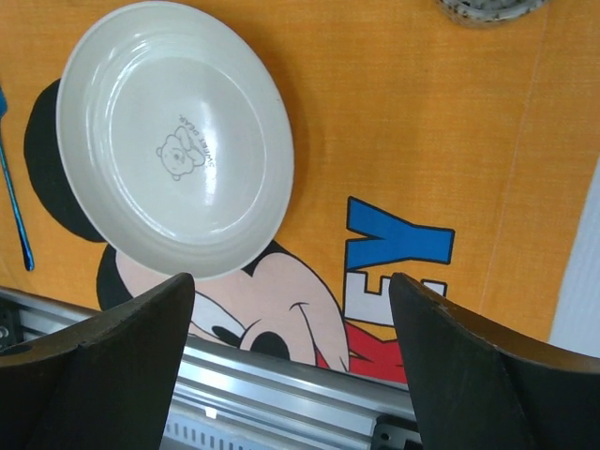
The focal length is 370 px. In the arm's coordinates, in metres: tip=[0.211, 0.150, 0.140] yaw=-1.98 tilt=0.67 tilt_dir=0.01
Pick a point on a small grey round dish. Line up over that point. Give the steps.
Small grey round dish: pixel (470, 13)
Spot straight below the gripper: (346, 211)
Offset right in the image ≈ 0.064 m
Offset up in the image ≈ 0.113 m
Image right, in the arm's axes = (cos(yaw), sin(yaw)) = (cos(-1.98), sin(-1.98)) = (-0.398, -0.917)
Image up, in the arm's axes = (-sin(yaw), cos(yaw)) = (0.917, -0.398)
Move = offset right × image right + offset up × image up = 0.064 × (-0.398, -0.917) + 0.113 × (0.917, -0.398) = (0.078, -0.104) m
New position = tip + move = (0.211, 0.150) + (0.078, -0.104) = (0.289, 0.046) m
Distance to move = √(0.078² + (-0.104)²) = 0.130 m
Already lined up (within 0.02 m)? 0.130 ≥ 0.02, so no
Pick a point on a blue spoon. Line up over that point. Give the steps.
Blue spoon: pixel (28, 255)
Spot straight below the gripper: (346, 211)
Offset right in the image ≈ -0.335 m
Offset up in the image ≈ -0.074 m
Image right, in the arm's axes = (cos(yaw), sin(yaw)) = (cos(-1.98), sin(-1.98)) = (-0.398, -0.917)
Image up, in the arm's axes = (-sin(yaw), cos(yaw)) = (0.917, -0.398)
Move = offset right × image right + offset up × image up = -0.335 × (-0.398, -0.917) + (-0.074) × (0.917, -0.398) = (0.065, 0.337) m
New position = tip + move = (0.211, 0.150) + (0.065, 0.337) = (0.276, 0.487) m
Distance to move = √(0.065² + 0.337²) = 0.343 m
Already lined up (within 0.02 m)? 0.343 ≥ 0.02, so no
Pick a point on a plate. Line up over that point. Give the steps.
Plate: pixel (173, 133)
Spot straight below the gripper: (346, 211)
Offset right in the image ≈ -0.135 m
Offset up in the image ≈ 0.054 m
Image right, in the arm's axes = (cos(yaw), sin(yaw)) = (cos(-1.98), sin(-1.98)) = (-0.398, -0.917)
Image up, in the arm's axes = (-sin(yaw), cos(yaw)) = (0.917, -0.398)
Move = offset right × image right + offset up × image up = -0.135 × (-0.398, -0.917) + 0.054 × (0.917, -0.398) = (0.103, 0.102) m
New position = tip + move = (0.211, 0.150) + (0.103, 0.102) = (0.314, 0.252) m
Distance to move = √(0.103² + 0.102²) = 0.145 m
Already lined up (within 0.02 m)? 0.145 ≥ 0.02, so no
